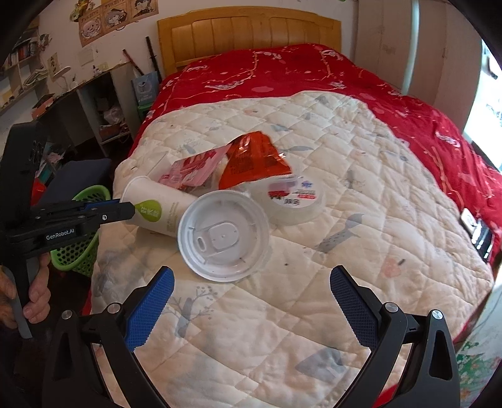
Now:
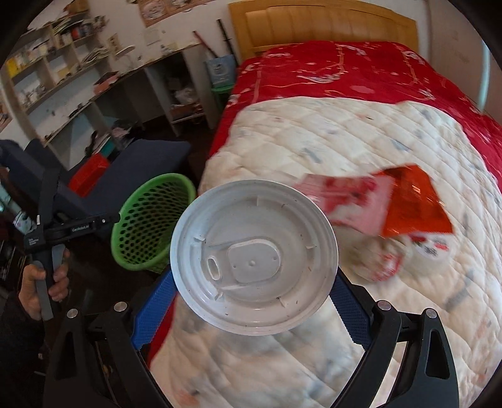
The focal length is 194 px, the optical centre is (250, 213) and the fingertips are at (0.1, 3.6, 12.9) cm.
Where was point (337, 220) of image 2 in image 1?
[182, 184]
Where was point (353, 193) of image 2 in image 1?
[198, 163]
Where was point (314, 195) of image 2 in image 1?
[176, 174]
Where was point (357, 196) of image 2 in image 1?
[199, 164]
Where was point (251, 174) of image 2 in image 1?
[140, 170]
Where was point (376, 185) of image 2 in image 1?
[214, 153]
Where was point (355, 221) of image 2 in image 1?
[190, 181]
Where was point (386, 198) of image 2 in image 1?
[220, 160]
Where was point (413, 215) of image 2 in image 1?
[246, 168]
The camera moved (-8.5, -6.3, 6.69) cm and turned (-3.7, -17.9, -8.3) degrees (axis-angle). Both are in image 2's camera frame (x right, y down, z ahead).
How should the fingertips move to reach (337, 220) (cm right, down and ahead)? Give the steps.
In image 1: (182, 184)
Lens distortion: too large to triangulate
Depth ≈ 16.9 cm
Right of the camera ≈ 8.2 cm
Down from the camera ≈ 0.6 cm
Offset = (right, down, depth) − fingertips = (8.2, 0.6, 16.9) − (0.1, 3.6, 12.9) = (8.1, -3.0, 4.0) cm
Between the fingers? no
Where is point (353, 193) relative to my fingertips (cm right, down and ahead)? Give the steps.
In image 1: (198, 163)
Lens distortion: too large to triangulate
Depth ≈ 17.6 cm
Right of the camera ≈ 10.5 cm
Down from the camera ≈ -2.1 cm
Offset = (right, down, depth) − fingertips = (10.5, -2.1, 17.6) − (0.1, 3.6, 12.9) = (10.4, -5.7, 4.7) cm
Between the fingers? no
